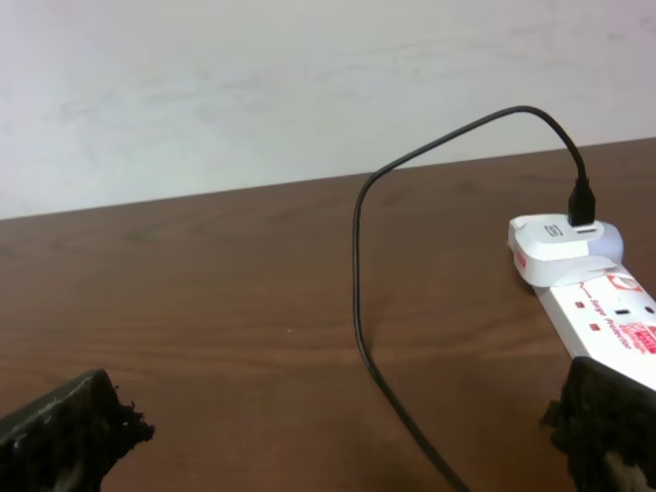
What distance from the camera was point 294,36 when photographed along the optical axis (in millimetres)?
539

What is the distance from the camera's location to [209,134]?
61.1 centimetres

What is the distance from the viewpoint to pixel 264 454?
0.279 meters

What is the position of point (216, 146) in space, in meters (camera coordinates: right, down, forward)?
(-0.155, -0.138, 0.619)

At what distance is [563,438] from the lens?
3.74 inches

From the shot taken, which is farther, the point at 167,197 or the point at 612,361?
the point at 167,197

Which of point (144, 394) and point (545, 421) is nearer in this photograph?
point (545, 421)

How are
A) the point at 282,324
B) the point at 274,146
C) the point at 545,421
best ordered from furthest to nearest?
the point at 274,146 > the point at 282,324 > the point at 545,421

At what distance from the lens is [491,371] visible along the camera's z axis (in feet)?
1.000

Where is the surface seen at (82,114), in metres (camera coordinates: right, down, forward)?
(-0.337, -0.181, 0.605)

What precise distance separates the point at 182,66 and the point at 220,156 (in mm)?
125

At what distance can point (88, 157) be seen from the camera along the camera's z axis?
640 millimetres

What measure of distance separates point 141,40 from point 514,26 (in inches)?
17.93

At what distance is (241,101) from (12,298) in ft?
1.171

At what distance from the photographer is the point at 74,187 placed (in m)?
0.667

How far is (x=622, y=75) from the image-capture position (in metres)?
0.540

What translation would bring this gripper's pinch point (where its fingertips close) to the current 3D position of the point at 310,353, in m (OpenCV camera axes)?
(-0.014, 0.050, 0.253)

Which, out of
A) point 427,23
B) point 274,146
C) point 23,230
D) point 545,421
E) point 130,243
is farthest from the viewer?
point 23,230

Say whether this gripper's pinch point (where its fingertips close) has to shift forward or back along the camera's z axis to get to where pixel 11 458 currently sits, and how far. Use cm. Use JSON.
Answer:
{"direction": "back", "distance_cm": 3.0}

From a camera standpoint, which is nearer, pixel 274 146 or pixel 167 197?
pixel 274 146

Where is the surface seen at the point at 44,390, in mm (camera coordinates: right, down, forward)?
(-231, 117, 359)

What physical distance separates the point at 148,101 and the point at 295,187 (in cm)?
22.8

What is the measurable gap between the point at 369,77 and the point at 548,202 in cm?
26.3

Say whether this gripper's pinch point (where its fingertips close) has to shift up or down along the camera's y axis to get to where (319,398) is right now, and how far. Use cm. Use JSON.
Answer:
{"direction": "down", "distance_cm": 7.2}

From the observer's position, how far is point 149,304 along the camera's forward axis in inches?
17.27

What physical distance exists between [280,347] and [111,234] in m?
0.362

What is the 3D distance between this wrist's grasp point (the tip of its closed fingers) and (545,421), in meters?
0.226
